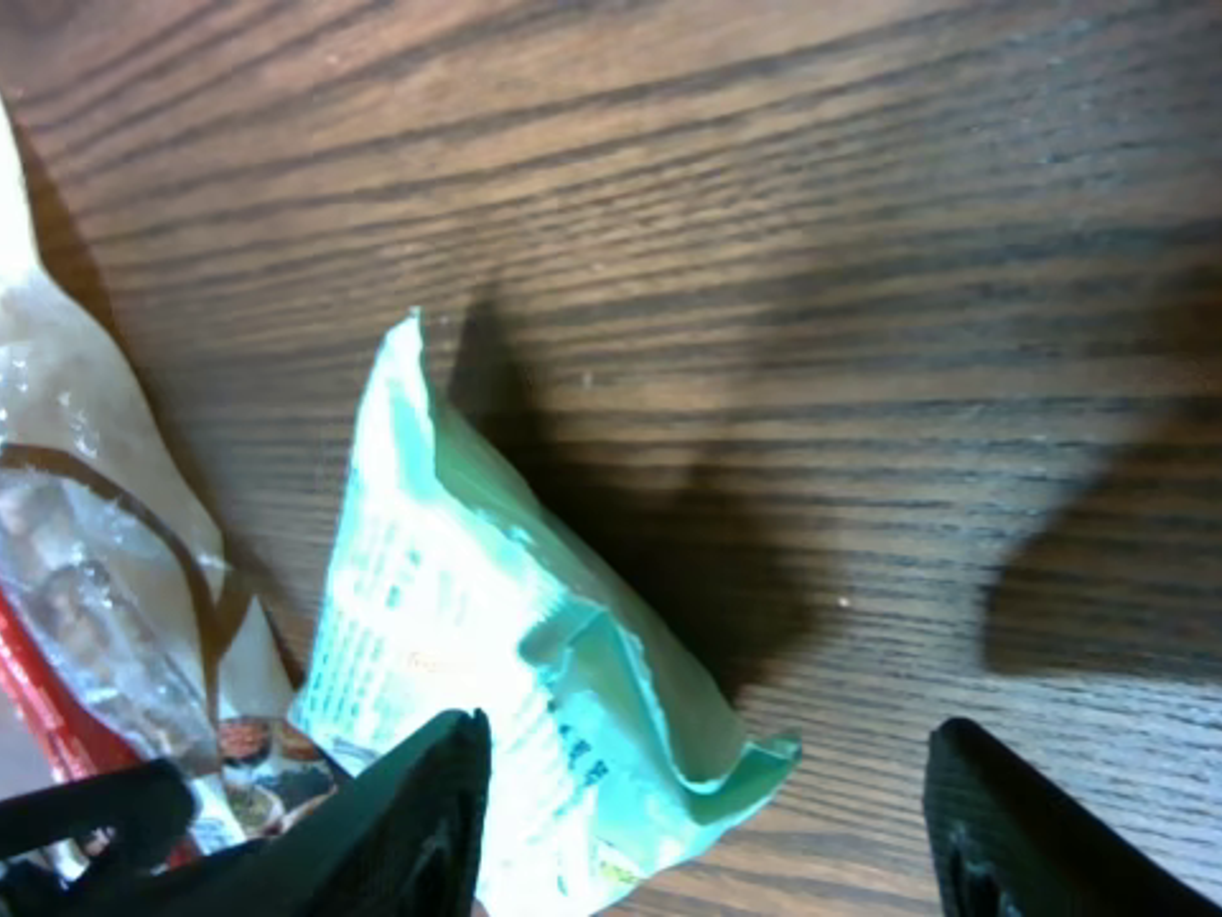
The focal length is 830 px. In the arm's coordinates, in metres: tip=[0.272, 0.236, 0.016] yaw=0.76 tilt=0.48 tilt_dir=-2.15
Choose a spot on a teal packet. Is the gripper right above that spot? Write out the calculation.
Teal packet: at (479, 620)
Going straight down, the gripper lands at: (798, 621)
Offset right in the picture ≈ -0.035 m
Offset up in the picture ≈ 0.005 m
Picture right, in the arm's axes = (cos(yaw), sin(yaw)) = (cos(0.76), sin(0.76)) = (0.725, 0.689)
Picture up, in the arm's axes = (-sin(yaw), cos(yaw)) = (-0.689, 0.725)
Move = offset right × picture right + offset up × picture up = -0.035 × (0.725, 0.689) + 0.005 × (-0.689, 0.725) = (-0.029, -0.020) m
New position = tip + move = (0.272, 0.236) + (-0.029, -0.020) = (0.243, 0.216) m
Length of the move = √((-0.029)² + (-0.020)²) = 0.035 m
Lined up (within 0.02 m)? 0.035 ≥ 0.02, so no
